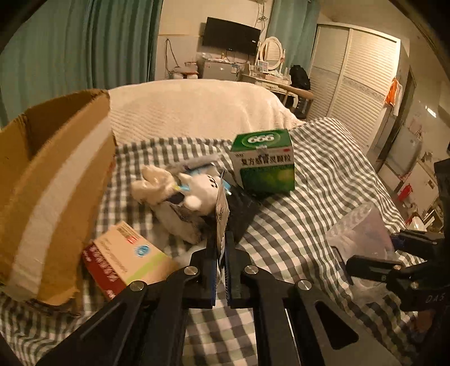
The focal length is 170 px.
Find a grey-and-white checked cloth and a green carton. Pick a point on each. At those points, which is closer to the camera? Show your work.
Grey-and-white checked cloth: at (285, 241), depth ≈ 18.0 cm
Green carton: at (261, 156), depth ≈ 22.6 cm
Depths: 18.0 < 22.6
Closer to the camera: grey-and-white checked cloth
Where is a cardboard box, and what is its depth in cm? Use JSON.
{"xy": [121, 257], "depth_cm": 14.0}
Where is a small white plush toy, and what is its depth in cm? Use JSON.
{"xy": [200, 198], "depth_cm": 18.1}
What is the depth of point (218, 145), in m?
0.35
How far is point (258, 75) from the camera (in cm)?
172.5
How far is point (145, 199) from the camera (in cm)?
21.6
